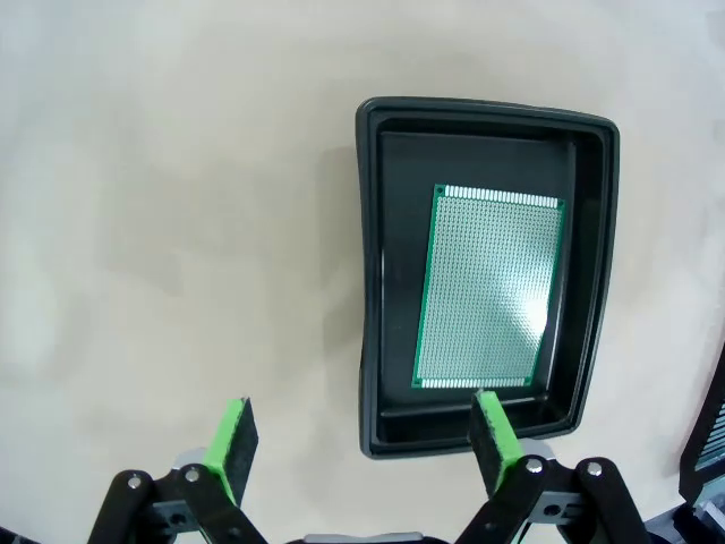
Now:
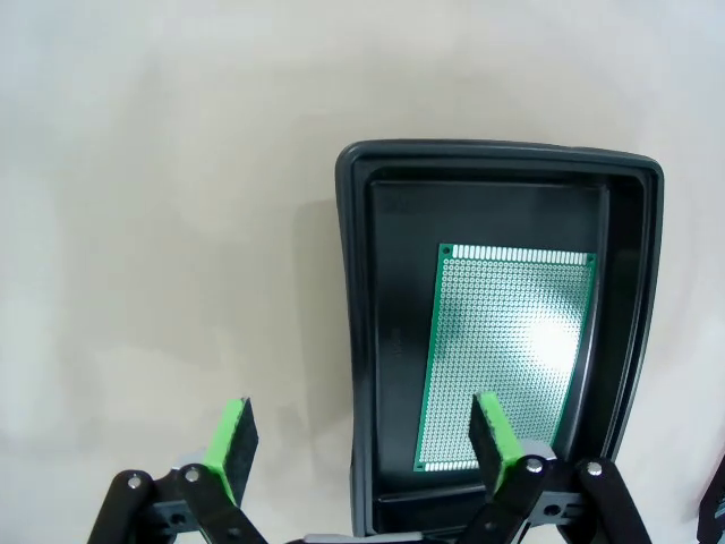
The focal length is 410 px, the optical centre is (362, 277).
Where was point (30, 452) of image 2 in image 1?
[54, 388]
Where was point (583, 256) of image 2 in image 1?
[554, 200]
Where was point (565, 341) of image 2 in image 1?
[541, 274]
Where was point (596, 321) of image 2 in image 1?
[567, 258]
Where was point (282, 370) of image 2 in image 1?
[301, 290]
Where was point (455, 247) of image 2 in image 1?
[447, 187]
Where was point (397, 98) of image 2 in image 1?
[401, 68]
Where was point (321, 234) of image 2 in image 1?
[338, 174]
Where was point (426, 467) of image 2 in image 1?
[422, 383]
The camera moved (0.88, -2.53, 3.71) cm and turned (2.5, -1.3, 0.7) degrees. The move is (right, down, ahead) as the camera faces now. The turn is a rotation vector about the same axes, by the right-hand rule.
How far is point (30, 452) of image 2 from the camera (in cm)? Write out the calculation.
In image 1: (54, 388)
Lens distortion: too large to triangulate
Estimated depth ≈ 18.7 cm
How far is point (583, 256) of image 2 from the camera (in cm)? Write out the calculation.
In image 1: (554, 200)
Lens distortion: too large to triangulate
Estimated depth ≈ 17.7 cm
